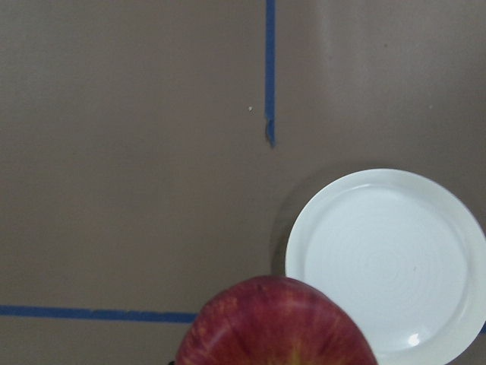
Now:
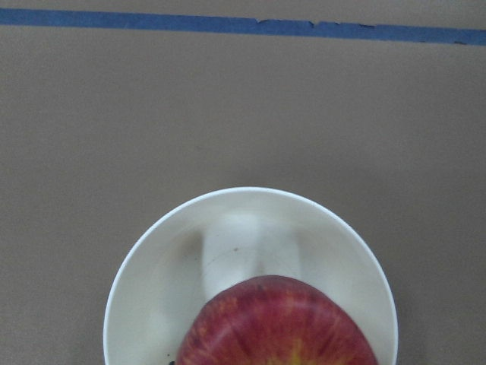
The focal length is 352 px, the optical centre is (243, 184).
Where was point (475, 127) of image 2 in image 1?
out of view
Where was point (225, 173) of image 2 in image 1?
out of view
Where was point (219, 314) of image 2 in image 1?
moved
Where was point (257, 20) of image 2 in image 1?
[88, 312]
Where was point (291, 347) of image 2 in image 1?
moved
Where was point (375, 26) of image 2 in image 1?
[159, 317]
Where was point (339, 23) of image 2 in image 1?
[137, 314]
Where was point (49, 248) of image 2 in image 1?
out of view
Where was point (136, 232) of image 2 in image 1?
out of view
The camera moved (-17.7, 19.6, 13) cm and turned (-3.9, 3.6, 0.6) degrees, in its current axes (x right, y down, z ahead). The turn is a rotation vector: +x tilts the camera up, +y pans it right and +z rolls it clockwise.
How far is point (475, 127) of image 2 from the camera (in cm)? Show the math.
In image 1: out of view, so can't triangulate
Estimated depth ≈ 20.3 cm
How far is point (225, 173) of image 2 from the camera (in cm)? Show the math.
In image 1: out of view, so can't triangulate
Estimated depth ≈ 19.6 cm
